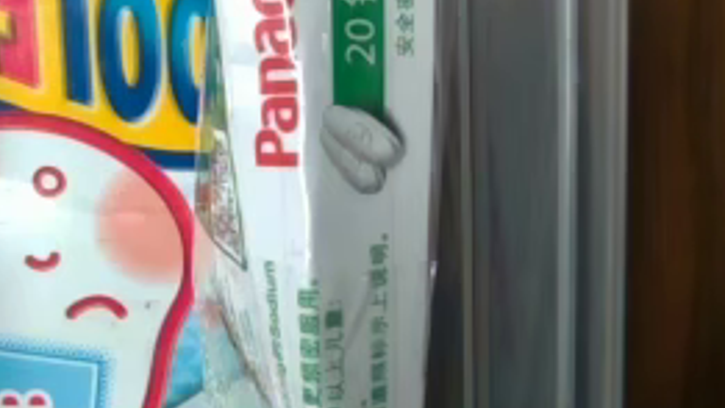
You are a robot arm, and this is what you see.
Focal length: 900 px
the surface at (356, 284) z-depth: 86 mm
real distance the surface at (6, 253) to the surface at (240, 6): 73 mm
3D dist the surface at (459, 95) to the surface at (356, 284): 89 mm
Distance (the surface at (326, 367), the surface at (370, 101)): 25 mm
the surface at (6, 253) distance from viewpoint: 135 mm
